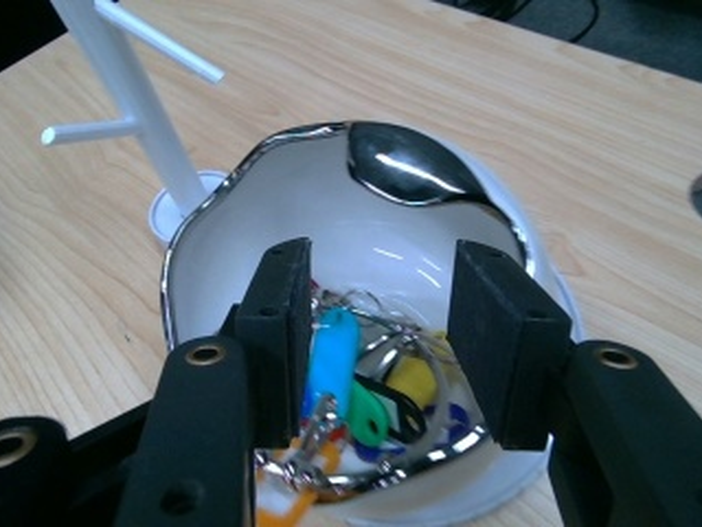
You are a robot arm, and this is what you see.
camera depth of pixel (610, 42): 1.329 m
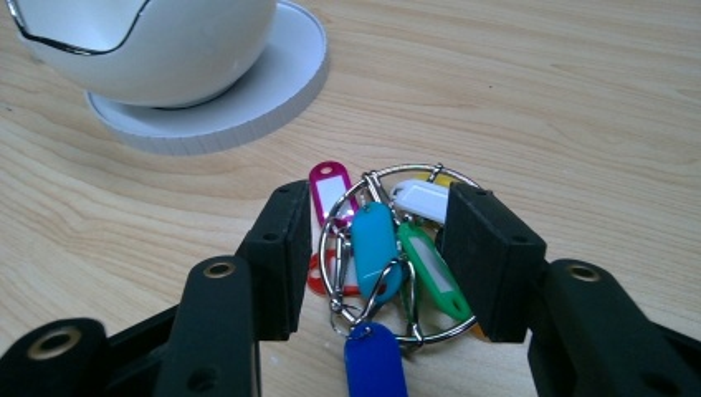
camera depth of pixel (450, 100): 0.235 m
